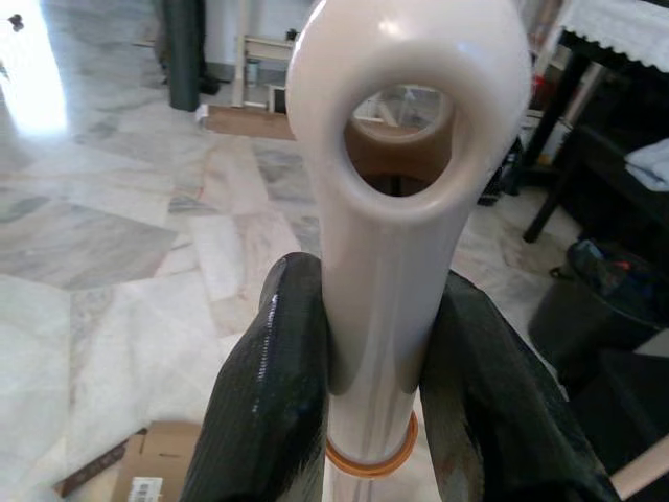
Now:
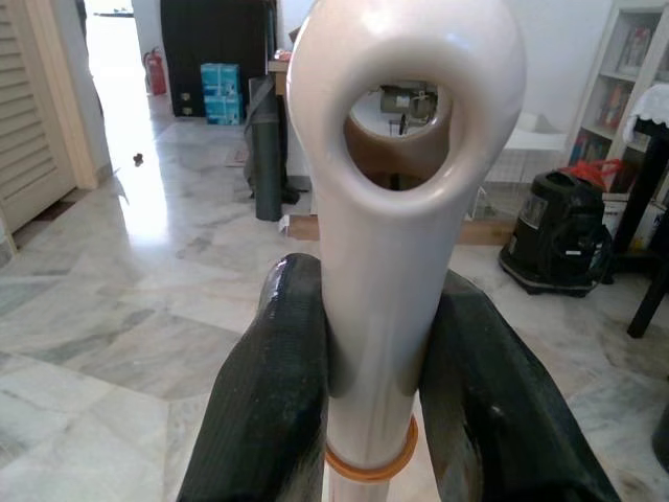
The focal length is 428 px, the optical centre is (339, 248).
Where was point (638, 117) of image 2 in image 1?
[564, 29]
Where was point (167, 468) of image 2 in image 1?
[72, 354]
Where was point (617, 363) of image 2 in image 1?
[511, 263]
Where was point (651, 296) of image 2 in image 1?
[547, 207]
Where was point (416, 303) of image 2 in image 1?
on the gripper
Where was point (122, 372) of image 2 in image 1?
[14, 262]
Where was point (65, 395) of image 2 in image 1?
out of view
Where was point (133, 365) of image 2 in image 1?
[26, 254]
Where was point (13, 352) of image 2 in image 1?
out of view
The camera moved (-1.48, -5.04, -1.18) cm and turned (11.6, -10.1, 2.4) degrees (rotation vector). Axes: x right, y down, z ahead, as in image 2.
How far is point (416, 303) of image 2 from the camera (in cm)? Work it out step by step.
Match in image 1: it moves with the camera, so can't triangulate
Estimated depth ≈ 6.9 cm
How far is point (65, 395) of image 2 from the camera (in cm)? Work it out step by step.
Match in image 1: out of view, so can't triangulate
Estimated depth ≈ 108.3 cm
